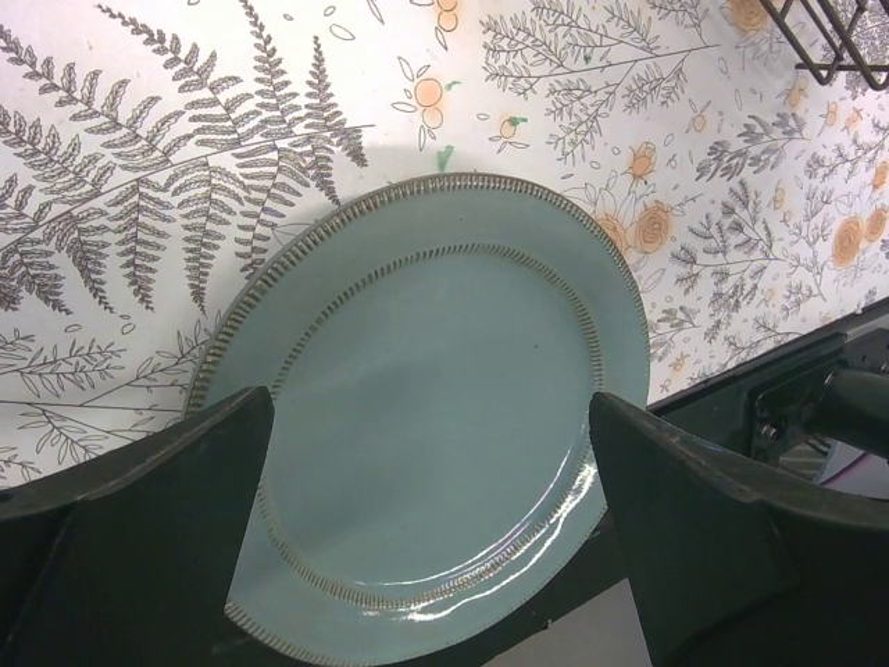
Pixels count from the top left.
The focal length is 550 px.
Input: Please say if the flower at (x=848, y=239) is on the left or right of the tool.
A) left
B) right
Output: B)
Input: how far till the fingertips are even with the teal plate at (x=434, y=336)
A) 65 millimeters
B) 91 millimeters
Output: A)
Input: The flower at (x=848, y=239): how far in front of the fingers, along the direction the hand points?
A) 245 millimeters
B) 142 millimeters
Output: A)
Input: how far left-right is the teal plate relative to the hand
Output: 1 millimeter to the right
